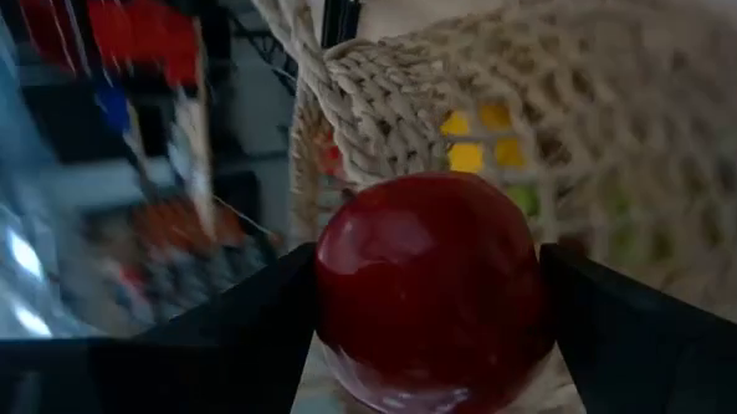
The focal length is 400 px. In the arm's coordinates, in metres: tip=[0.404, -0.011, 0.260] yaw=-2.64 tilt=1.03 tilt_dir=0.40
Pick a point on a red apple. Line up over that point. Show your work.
Red apple: pixel (428, 292)
Going straight down, the gripper lands at: (712, 187)
Offset right in the picture ≈ 0.022 m (measured parallel to the ground, though from here the point appears left of the landing spot)
Offset up in the picture ≈ 0.007 m (measured parallel to the ground, though from here the point appears below the landing spot)
Picture right, in the arm's axes = (cos(yaw), sin(yaw)) = (cos(-2.64), sin(-2.64)) = (-0.877, -0.481)
Picture up, in the arm's axes = (-sin(yaw), cos(yaw)) = (0.481, -0.877)
Move = offset right × picture right + offset up × picture up = 0.022 × (-0.877, -0.481) + 0.007 × (0.481, -0.877) = (-0.016, -0.017) m
New position = tip + move = (0.404, -0.011) + (-0.016, -0.017) = (0.388, -0.028) m
Length of the move = √((-0.016)² + (-0.017)²) = 0.023 m
Lined up already (within 0.02 m)? 0.023 ≥ 0.02, so no
